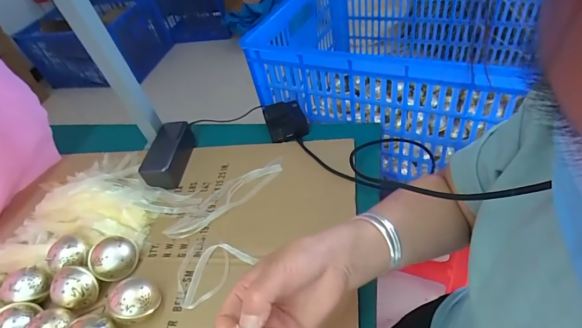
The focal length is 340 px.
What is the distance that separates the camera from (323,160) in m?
0.57

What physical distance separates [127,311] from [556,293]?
16.65 inches

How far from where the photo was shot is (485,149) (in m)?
0.34

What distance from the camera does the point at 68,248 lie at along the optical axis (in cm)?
47.7

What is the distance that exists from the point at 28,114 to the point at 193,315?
0.51m

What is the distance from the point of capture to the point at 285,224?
509 millimetres

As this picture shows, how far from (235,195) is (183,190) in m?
0.10

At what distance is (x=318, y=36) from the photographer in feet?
3.30

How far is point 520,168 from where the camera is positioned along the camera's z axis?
0.26 m

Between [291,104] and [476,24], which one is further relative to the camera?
[476,24]

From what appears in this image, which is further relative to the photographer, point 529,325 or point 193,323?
point 193,323

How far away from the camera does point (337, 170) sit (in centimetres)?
55.3

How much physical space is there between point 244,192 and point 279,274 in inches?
12.07

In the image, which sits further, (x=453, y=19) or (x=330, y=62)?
(x=453, y=19)

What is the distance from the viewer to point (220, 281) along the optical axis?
457 mm

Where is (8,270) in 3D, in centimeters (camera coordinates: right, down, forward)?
(-44.4, 16.7, 53.5)

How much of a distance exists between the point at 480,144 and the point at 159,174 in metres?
0.47

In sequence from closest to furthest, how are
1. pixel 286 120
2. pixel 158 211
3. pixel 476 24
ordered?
pixel 158 211, pixel 286 120, pixel 476 24

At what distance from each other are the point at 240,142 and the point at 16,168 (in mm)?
420

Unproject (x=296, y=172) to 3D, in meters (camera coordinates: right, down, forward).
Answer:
(0.010, 0.014, 0.569)

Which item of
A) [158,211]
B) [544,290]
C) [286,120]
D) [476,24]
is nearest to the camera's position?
[544,290]

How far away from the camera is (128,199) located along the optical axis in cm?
55.2

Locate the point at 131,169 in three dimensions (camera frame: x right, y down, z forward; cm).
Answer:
(-29.6, 1.0, 63.0)
